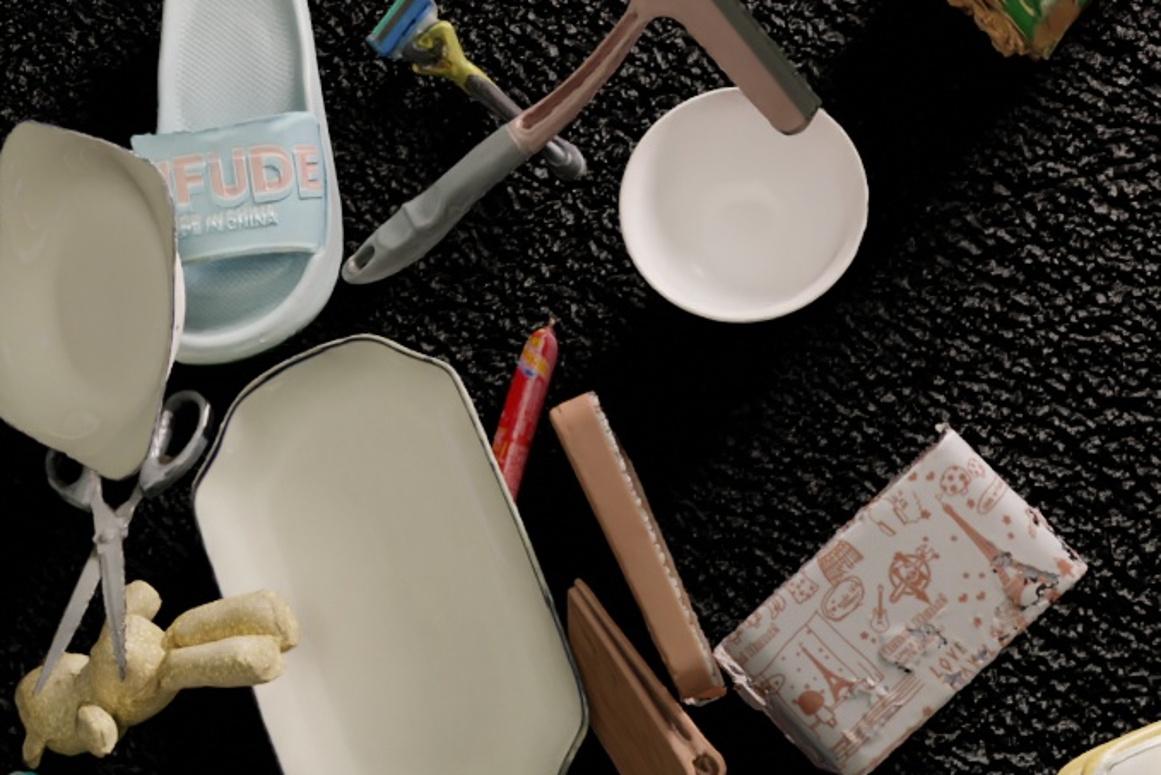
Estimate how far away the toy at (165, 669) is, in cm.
77.0
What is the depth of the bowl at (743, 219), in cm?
78.0
